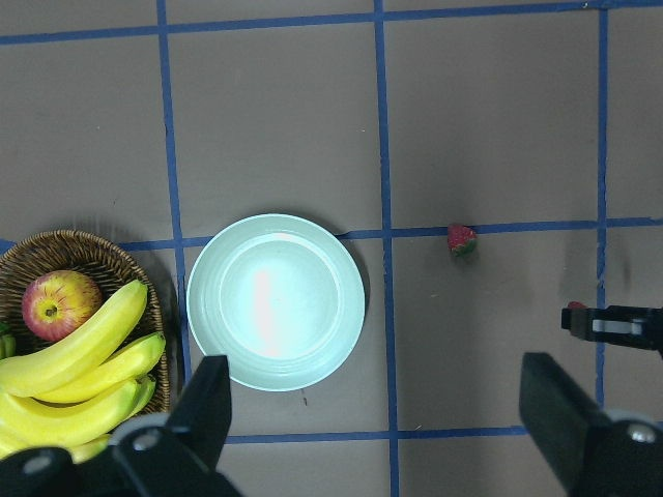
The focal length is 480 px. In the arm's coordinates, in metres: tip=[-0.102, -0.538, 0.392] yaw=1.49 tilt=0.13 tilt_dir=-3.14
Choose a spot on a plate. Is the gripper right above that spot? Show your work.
Plate: at (275, 295)
Going straight down, the gripper lands at: (362, 255)
Gap right in the picture ~ -0.100 m
Gap up in the picture ~ -0.044 m
Picture right, in the arm's axes = (cos(yaw), sin(yaw)) = (cos(1.49), sin(1.49)) = (0.081, 0.997)
Picture up, in the arm's axes = (-sin(yaw), cos(yaw)) = (-0.997, 0.081)
Move = gap right * picture right + gap up * picture up = -0.100 * (0.081, 0.997) + (-0.044) * (-0.997, 0.081) = (0.036, -0.103) m
Goal = tip + move = (-0.102, -0.538) + (0.036, -0.103) = (-0.066, -0.641) m
Distance to move = sqrt(0.036**2 + (-0.103)**2) = 0.109 m
Lined up (within 0.02 m)? 0.109 >= 0.02, so no
